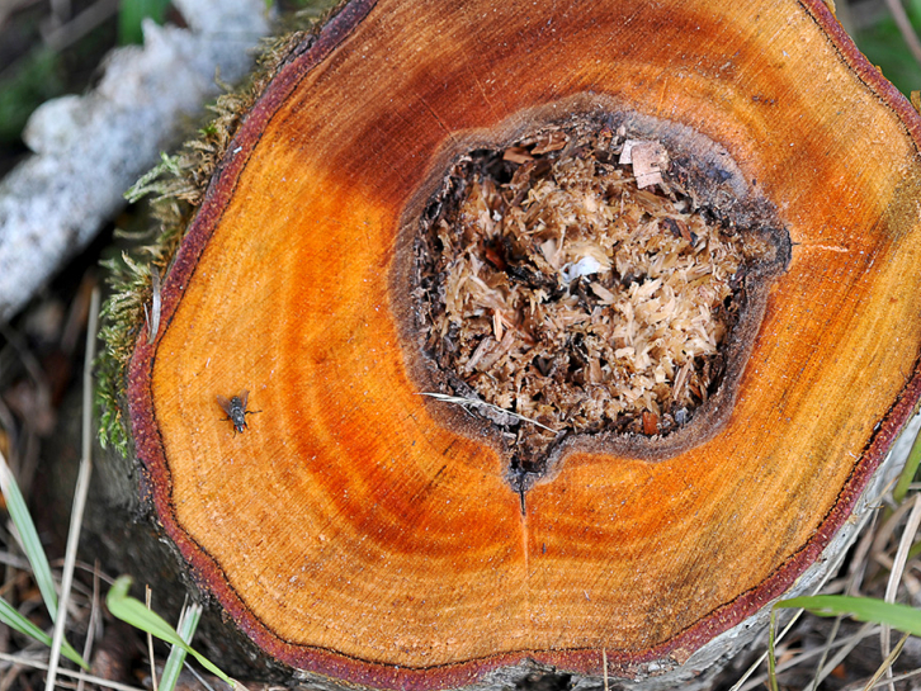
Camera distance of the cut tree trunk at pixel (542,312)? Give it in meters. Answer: 0.236
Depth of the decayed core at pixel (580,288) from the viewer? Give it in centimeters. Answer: 23.7
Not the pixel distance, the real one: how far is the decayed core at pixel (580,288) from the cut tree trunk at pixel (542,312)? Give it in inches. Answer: 0.4
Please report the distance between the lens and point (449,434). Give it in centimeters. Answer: 22.3
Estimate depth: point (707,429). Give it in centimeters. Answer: 22.5
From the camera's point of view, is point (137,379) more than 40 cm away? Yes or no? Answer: no
